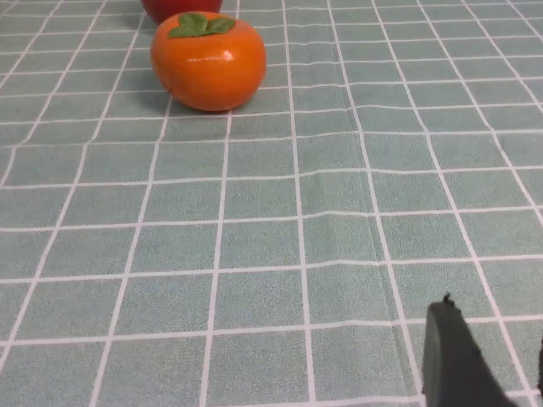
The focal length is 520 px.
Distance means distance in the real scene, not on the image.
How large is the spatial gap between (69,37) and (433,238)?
411mm

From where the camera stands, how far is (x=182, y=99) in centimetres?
39.1

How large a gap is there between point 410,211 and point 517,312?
8.7 centimetres

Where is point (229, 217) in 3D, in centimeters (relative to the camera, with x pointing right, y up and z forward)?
(-2.6, -0.9, 31.9)

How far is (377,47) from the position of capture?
1.582ft

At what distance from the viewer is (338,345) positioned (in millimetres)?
247

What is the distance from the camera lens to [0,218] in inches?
12.93

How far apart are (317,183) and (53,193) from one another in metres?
0.170

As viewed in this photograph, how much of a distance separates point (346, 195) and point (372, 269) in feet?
0.206

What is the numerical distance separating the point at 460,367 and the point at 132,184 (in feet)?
0.964

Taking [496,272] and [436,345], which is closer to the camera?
[436,345]

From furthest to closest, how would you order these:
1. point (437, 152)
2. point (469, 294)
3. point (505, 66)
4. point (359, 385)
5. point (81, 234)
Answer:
1. point (505, 66)
2. point (437, 152)
3. point (81, 234)
4. point (469, 294)
5. point (359, 385)

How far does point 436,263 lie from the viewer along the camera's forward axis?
0.927 feet

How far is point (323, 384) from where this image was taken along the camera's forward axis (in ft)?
0.763

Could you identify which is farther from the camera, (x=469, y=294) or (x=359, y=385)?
(x=469, y=294)

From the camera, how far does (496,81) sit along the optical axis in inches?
16.81

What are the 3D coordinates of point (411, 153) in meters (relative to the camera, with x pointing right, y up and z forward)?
(0.097, 0.035, 0.358)

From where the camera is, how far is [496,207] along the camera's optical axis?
31.4 cm

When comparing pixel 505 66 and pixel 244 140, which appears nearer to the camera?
pixel 244 140

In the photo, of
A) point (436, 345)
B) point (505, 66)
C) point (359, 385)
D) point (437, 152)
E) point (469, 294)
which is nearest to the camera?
point (436, 345)

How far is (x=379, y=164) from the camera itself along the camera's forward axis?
0.350 meters

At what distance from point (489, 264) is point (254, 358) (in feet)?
0.454

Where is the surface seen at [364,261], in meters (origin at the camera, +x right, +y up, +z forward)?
(0.052, -0.032, 0.286)
